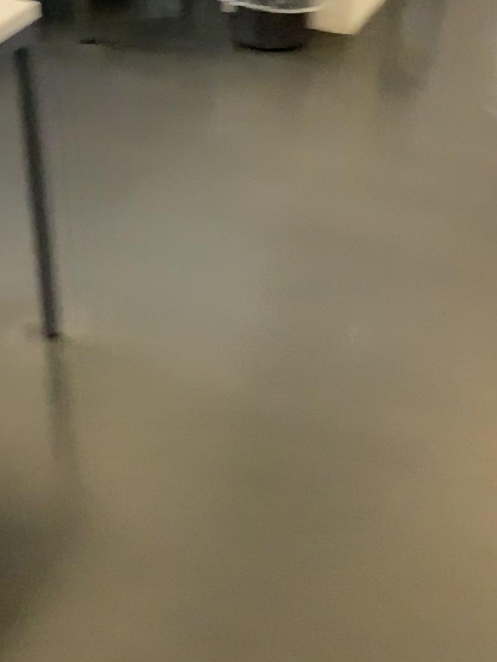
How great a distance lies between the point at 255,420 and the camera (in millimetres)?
2075

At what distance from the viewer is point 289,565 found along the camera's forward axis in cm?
179

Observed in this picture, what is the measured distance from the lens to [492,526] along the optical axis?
1.88 metres

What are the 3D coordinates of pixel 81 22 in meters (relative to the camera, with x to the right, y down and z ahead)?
(-0.59, -1.09, 3.66)

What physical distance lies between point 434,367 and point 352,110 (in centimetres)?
120

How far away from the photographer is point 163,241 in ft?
8.44

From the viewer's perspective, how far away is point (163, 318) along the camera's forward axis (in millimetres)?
2327

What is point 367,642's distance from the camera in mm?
1672

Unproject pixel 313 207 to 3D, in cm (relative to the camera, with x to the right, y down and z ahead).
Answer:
(17, -32, 273)

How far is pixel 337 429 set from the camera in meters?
2.07

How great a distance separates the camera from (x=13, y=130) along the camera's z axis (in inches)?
119

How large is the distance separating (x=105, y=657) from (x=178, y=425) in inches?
21.6

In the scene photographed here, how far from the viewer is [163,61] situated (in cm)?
341

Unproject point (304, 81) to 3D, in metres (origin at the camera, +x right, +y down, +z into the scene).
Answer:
(0.18, -0.80, 3.33)
